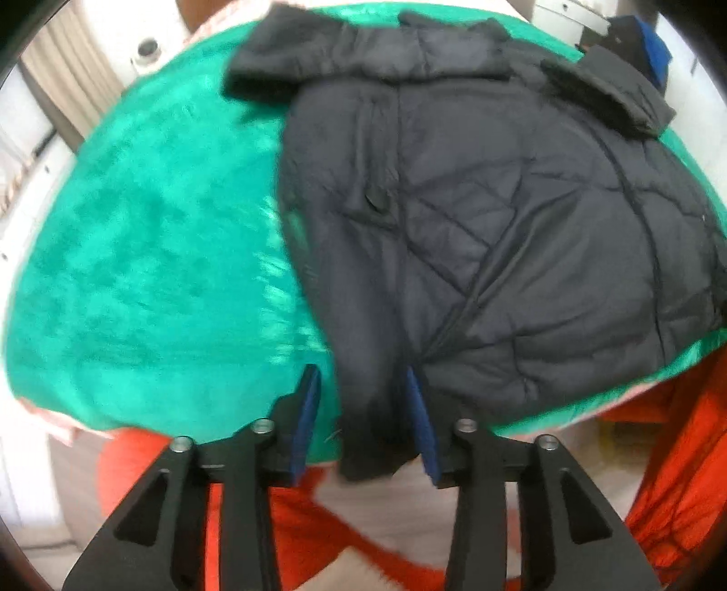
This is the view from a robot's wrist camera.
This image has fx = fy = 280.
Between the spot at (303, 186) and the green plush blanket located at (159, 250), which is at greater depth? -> the green plush blanket located at (159, 250)
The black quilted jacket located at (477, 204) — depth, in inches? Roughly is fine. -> approximately 6 in
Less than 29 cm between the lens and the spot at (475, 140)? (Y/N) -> Y
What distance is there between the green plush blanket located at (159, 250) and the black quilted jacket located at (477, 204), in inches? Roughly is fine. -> approximately 10 in
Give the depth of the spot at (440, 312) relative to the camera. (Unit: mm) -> approximately 136 mm
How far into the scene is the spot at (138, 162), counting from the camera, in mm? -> approximately 272 mm
